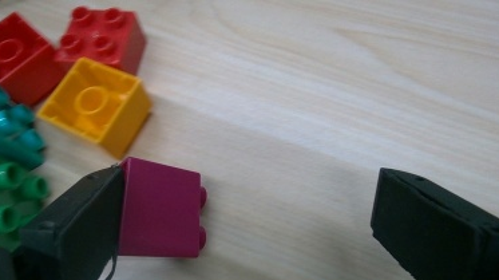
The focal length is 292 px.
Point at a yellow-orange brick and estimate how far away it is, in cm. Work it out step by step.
Pixel: (92, 103)
Edge pixels: (61, 82), (140, 125)
Size in pixels = sqrt((140 - 61)^2 + (125 - 82)^2) = 90 px
Actual size ≈ 3.7 cm
Depth = focal length * actual size / size in pixels = 292 * 3.7 / 90 = 12.0 cm
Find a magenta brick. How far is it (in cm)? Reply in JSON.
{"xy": [161, 207], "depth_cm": 9.0}
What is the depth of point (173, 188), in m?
0.093
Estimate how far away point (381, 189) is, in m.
0.087
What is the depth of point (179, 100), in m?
0.141
